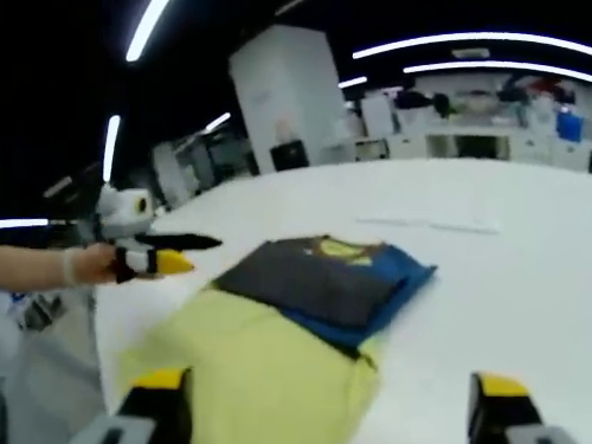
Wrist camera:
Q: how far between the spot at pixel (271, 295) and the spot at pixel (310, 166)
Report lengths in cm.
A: 268.4 cm.
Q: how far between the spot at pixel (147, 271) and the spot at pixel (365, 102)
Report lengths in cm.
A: 249.8 cm.
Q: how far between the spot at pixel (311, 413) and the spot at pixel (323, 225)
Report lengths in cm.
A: 40.6 cm.
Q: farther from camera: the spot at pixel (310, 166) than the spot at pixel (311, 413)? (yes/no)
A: Yes.
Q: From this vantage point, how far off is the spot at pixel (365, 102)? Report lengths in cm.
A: 223.3 cm.
